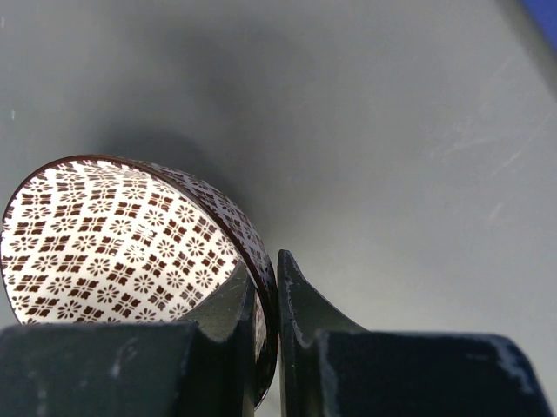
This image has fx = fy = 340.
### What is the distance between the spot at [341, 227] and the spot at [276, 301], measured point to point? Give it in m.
0.071 m

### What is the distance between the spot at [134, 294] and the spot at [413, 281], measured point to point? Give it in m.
0.135 m

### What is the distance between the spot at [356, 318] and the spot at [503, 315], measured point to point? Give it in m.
0.071 m

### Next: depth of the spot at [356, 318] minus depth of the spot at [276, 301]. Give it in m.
0.078 m

